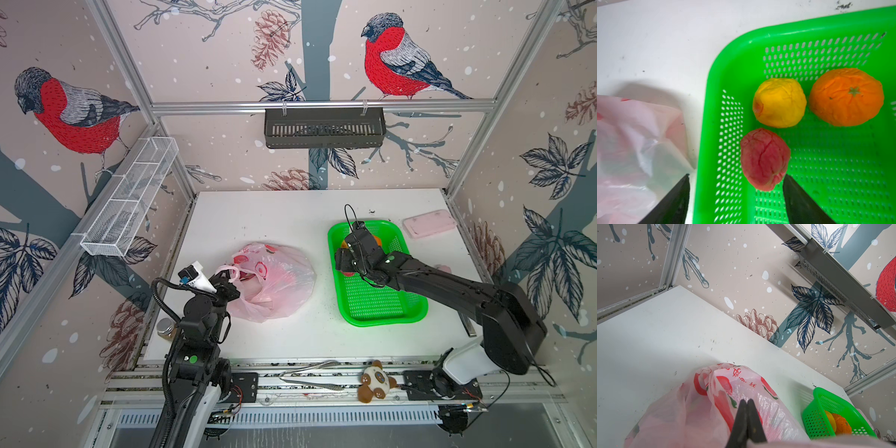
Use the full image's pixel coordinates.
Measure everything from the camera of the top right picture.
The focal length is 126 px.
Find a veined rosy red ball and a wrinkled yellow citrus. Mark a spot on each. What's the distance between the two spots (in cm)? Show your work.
Veined rosy red ball: at (765, 158), depth ≈ 13.9 cm
Wrinkled yellow citrus: at (780, 103), depth ≈ 15.2 cm
Difference across the image ≈ 6.2 cm
Depth difference = 15.2 − 13.9 = 1.3 cm
Straight-line distance = √(difference across the image² + depth difference²) = √(6.2² + 1.3²) = 6.3 cm
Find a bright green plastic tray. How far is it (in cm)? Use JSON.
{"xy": [811, 25], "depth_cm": 14.1}
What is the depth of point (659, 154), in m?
0.173
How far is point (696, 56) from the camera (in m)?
0.298
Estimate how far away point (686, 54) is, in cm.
30.6
